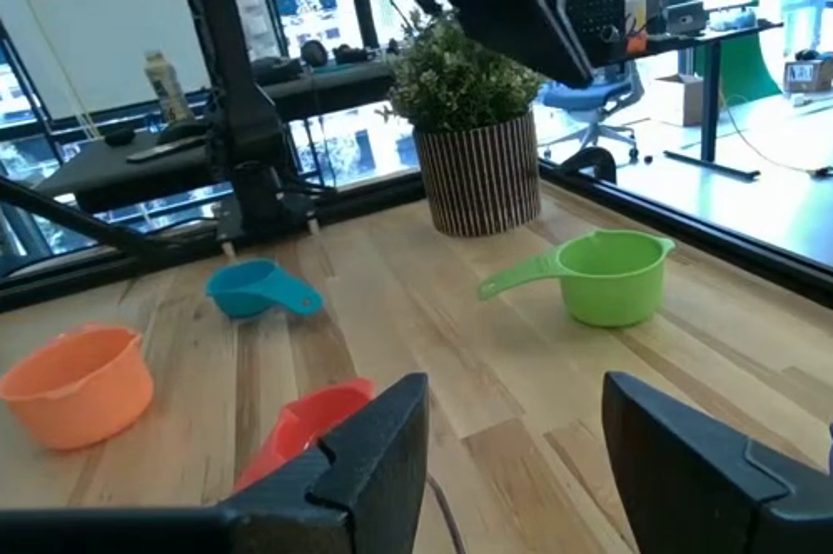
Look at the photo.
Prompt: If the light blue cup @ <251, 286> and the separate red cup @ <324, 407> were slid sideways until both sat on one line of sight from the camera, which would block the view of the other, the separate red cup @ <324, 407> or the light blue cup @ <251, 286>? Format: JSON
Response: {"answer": "the separate red cup"}

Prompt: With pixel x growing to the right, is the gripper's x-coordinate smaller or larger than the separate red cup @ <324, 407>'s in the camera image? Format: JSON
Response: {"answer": "larger"}

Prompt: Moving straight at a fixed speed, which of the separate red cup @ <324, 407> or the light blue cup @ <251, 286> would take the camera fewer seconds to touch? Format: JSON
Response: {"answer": "the separate red cup"}

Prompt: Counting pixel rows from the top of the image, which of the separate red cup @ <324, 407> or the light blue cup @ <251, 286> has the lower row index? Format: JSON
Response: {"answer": "the light blue cup"}

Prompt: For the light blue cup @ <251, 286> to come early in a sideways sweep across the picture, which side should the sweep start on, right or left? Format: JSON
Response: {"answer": "left"}

